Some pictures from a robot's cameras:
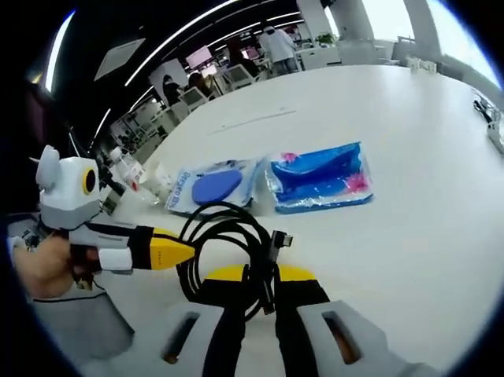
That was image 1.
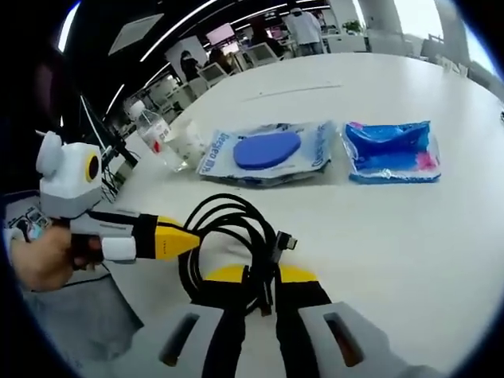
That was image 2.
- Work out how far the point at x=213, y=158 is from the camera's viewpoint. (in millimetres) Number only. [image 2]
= 285
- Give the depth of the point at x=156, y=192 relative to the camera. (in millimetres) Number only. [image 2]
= 336
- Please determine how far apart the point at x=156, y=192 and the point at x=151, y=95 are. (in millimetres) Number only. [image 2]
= 5755
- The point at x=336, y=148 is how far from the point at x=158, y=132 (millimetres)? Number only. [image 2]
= 307
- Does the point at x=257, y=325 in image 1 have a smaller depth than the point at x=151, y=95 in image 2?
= Yes.
